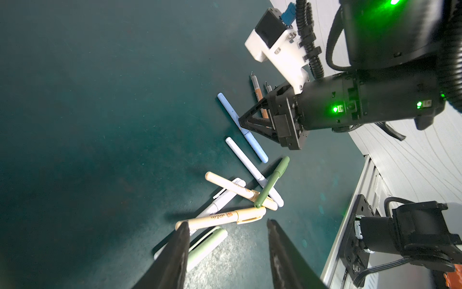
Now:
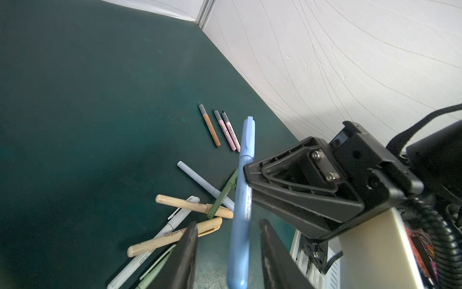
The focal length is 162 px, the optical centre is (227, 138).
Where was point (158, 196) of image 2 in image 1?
[208, 173]
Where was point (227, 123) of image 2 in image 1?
hidden
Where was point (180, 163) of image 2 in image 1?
[228, 140]
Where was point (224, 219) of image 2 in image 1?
[267, 209]
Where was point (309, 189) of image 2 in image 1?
moved
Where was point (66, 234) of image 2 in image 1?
[119, 193]
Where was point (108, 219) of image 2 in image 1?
[157, 185]
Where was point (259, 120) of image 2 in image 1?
hidden
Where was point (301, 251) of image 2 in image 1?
[339, 260]
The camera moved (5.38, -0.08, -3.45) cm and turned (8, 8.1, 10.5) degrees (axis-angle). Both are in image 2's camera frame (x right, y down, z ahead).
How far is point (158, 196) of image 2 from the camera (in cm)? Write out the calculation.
In image 1: (208, 173)
Lens distortion: small
Corrected for the turn = (208, 173) rotated by (-8, -8.1, -10.5) degrees = (192, 204)
Parallax in x = 192 − 158 = 34 px
Pixels from centre = 192 − 227 = -35 px
Depth = (focal length × move right − pixels from centre × move ahead) ÷ parallax = (162 × 5.38 − (-35) × (-3.45)) ÷ 34 = (871.56 − 120.75) ÷ 34 = 750.81 ÷ 34 = 22.1 cm
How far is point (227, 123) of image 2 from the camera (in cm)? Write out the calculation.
In image 1: hidden, so can't triangulate
Depth ≈ 42.0 cm
